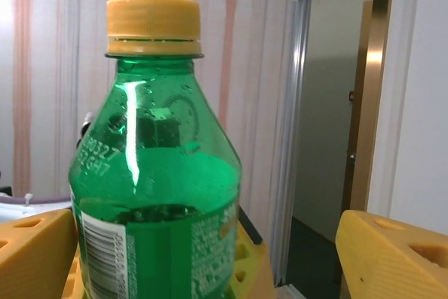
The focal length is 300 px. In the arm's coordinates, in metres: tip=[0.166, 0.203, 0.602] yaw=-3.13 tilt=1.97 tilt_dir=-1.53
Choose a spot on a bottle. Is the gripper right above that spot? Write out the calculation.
Bottle: at (154, 187)
Where the gripper would land: (207, 223)
Gap right in the picture ~ -0.015 m
Gap up in the picture ~ -0.012 m (measured in the arm's xy plane; from this camera angle, the point appears above the landing spot)
Picture right, in the arm's axes = (cos(yaw), sin(yaw)) = (cos(-3.13), sin(-3.13)) = (-1.000, -0.012)
Picture up, in the arm's axes = (-sin(yaw), cos(yaw)) = (0.012, -1.000)
Move = gap right * picture right + gap up * picture up = -0.015 * (-1.000, -0.012) + (-0.012) * (0.012, -1.000) = (0.015, 0.012) m
Target = tip + move = (0.166, 0.203) + (0.015, 0.012) = (0.181, 0.215) m
Length of the move = sqrt(0.015**2 + 0.012**2) = 0.019 m
Lined up (within 0.02 m)? 0.019 < 0.02, so yes
